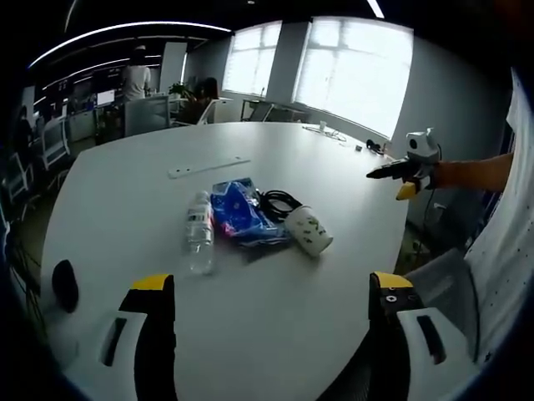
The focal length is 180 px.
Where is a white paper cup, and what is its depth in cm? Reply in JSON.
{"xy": [303, 225], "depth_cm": 31.7}
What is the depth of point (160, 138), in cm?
70.7
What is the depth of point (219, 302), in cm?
21.6
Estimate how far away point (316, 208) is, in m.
0.463
